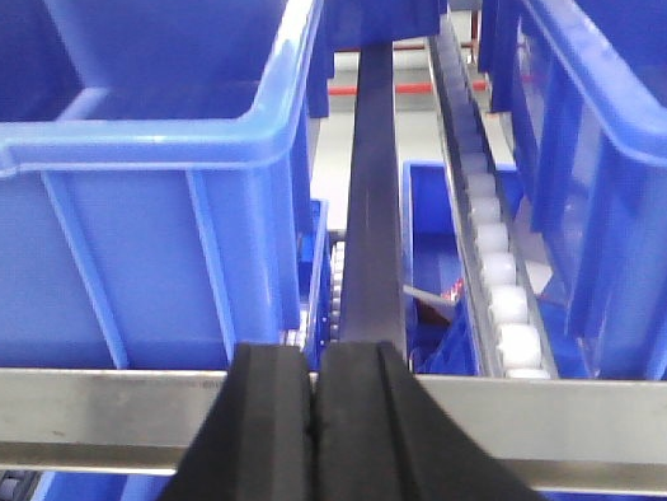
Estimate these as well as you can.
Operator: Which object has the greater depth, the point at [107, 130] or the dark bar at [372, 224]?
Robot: the dark bar at [372, 224]
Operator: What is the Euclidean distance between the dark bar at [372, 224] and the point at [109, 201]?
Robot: 204 mm
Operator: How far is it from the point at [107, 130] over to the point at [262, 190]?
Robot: 77 mm
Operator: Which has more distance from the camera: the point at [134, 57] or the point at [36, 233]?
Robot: the point at [134, 57]
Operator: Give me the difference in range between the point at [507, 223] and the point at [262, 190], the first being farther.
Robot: 185 mm
